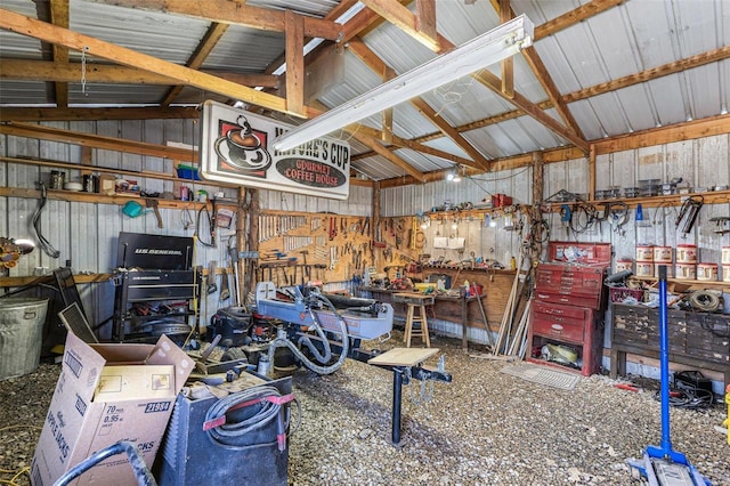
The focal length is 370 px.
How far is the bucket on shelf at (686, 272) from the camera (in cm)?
446.9
